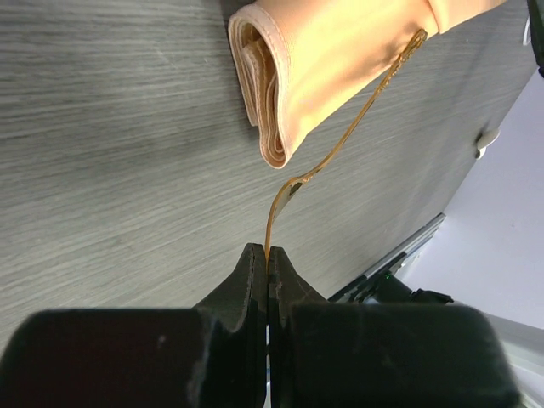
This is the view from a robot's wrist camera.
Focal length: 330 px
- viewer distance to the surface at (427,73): 295 millimetres
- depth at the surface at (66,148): 122 millimetres
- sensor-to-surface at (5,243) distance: 126 millimetres
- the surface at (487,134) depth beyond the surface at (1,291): 443 millimetres
